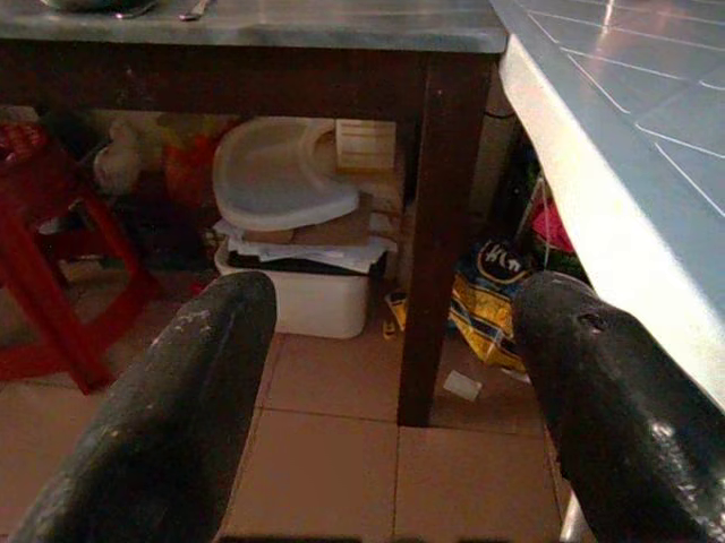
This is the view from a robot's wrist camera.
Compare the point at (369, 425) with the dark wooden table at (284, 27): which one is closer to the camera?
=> the dark wooden table at (284, 27)
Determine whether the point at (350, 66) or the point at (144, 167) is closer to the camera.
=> The point at (350, 66) is nearer.
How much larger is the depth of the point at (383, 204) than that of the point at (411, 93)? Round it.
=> About 51 centimeters further away.
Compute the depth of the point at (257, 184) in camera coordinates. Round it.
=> The camera is 94 centimeters from the point at (257, 184).
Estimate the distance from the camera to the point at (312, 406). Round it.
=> Approximately 88 centimeters.
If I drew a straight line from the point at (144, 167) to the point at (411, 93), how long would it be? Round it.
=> It comes to 88 centimeters.
